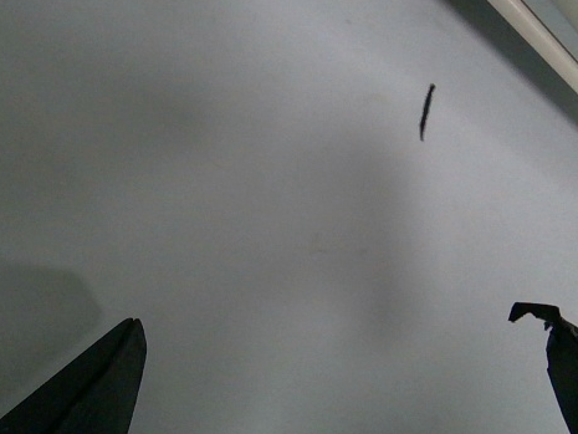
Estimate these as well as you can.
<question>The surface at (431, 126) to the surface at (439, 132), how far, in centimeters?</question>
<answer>0.5 cm</answer>
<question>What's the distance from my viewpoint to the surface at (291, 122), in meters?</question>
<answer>0.140 m</answer>
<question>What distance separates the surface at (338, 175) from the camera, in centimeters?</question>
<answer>15.1 cm</answer>
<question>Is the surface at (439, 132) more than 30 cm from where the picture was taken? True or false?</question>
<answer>False</answer>
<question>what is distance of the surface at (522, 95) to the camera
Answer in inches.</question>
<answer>8.8 in</answer>
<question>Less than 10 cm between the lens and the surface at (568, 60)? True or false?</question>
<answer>False</answer>
